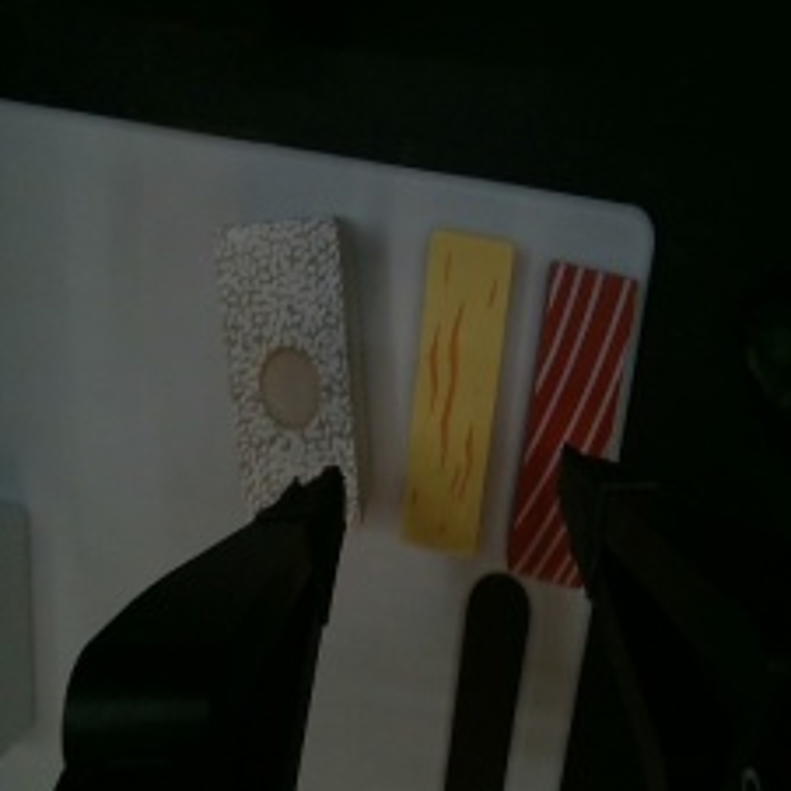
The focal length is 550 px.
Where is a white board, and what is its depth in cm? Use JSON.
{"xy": [117, 253], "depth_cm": 17.7}
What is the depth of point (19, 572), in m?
0.198
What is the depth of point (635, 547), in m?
0.104
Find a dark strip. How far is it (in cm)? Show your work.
Position in the image: (488, 691)
Opposite edges: (458, 696), (517, 703)
Span in pixels = sqrt((517 - 458)^2 + (703 - 696)^2) = 59 px
Real span: about 2.1 cm
Distance from the camera = focal length * real span / span in pixels = 550 * 2.1 / 59 = 19.6 cm
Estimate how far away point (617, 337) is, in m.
0.159
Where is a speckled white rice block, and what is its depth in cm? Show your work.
Position in the image: (288, 351)
Opposite edges: (233, 381), (355, 368)
Span in pixels = sqrt((355 - 233)^2 + (381 - 368)^2) = 123 px
Real span: about 3.6 cm
Distance from the camera = focal length * real span / span in pixels = 550 * 3.6 / 123 = 16.1 cm
